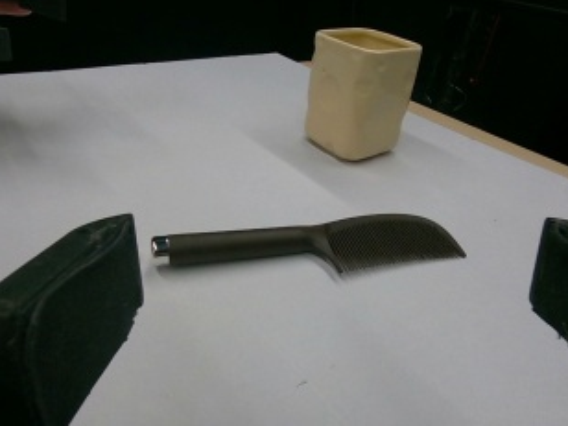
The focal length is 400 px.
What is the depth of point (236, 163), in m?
0.377
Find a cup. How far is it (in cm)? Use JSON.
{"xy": [364, 61], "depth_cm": 33.8}
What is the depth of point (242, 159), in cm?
38.3
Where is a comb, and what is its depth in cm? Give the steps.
Position in the image: (364, 242)
Opposite edges: (170, 263), (449, 235)
Size in pixels = sqrt((449 - 170)**2 + (263 - 235)**2) = 280 px
Real size ~ 20.1 cm
Distance = focal length * real size / size in pixels = 400 * 20.1 / 280 = 28.7 cm
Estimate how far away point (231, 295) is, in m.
0.240
